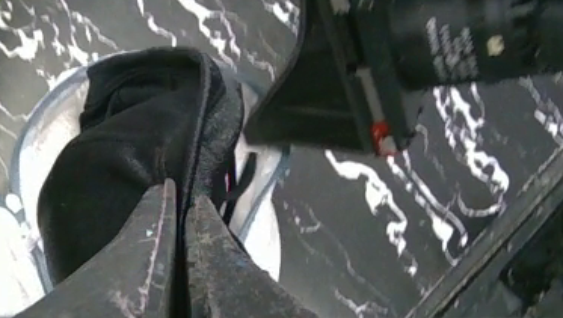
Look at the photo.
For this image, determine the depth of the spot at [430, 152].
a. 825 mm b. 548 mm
b
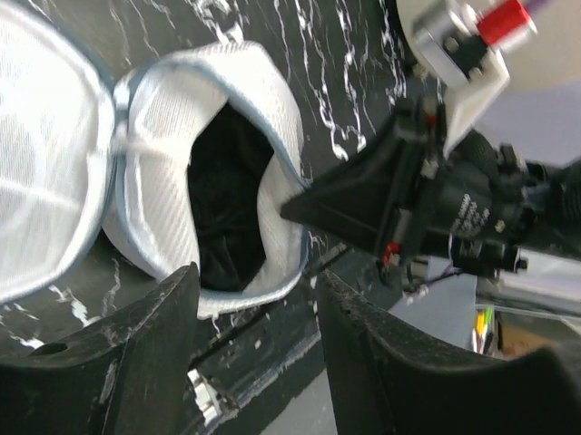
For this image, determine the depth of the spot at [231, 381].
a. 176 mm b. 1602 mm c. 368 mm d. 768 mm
c
